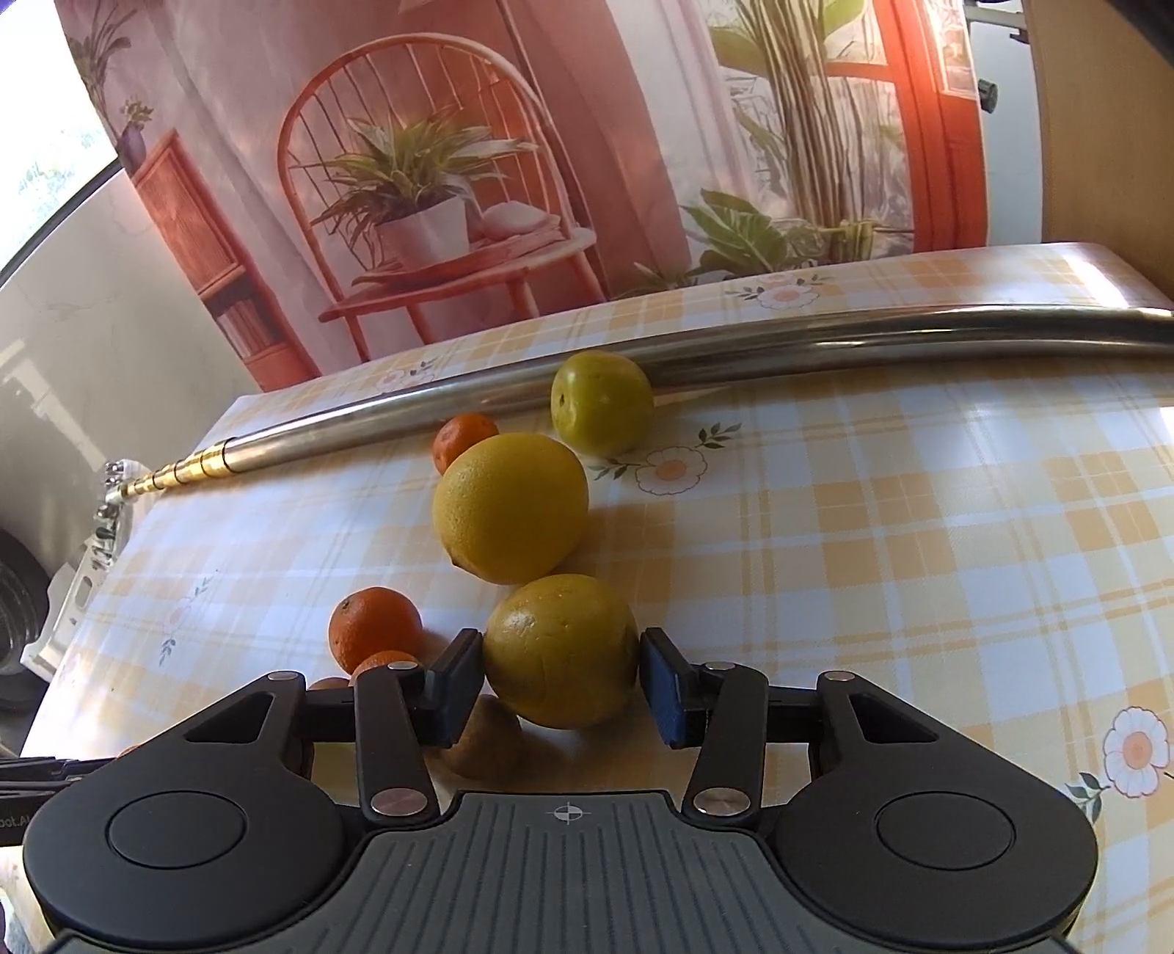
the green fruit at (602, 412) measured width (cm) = 5
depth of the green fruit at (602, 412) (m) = 0.23
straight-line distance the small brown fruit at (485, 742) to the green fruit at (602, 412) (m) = 0.14
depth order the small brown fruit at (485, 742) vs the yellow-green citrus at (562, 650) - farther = small brown fruit
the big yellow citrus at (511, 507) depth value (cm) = 19
